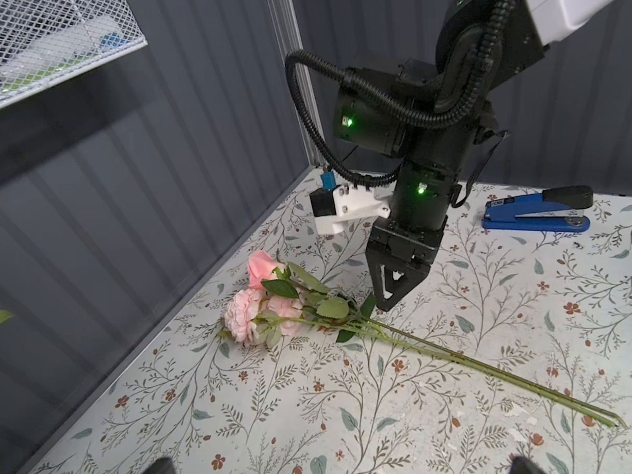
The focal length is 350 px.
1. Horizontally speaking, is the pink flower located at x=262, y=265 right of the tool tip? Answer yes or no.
no
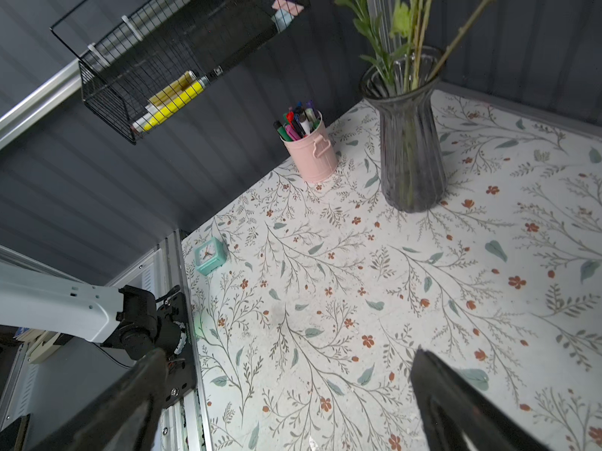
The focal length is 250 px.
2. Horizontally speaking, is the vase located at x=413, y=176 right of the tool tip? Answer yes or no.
yes
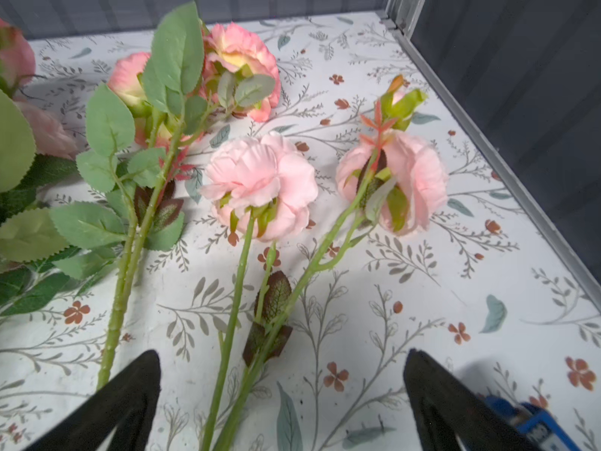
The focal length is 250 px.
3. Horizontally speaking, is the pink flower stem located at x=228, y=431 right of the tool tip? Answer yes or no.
no
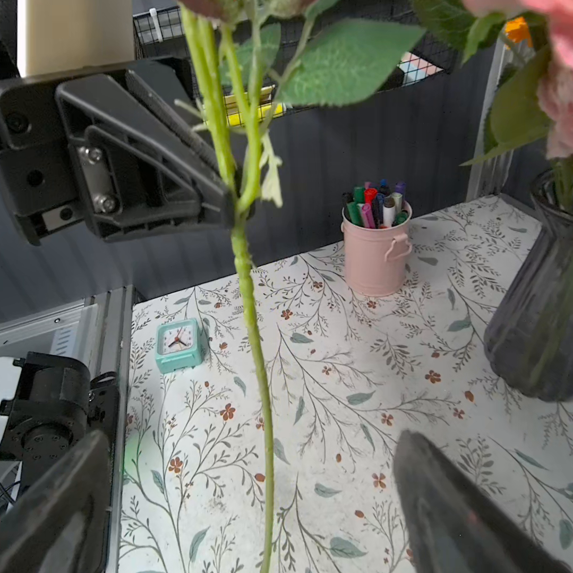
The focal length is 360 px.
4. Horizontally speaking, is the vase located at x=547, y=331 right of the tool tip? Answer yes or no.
yes
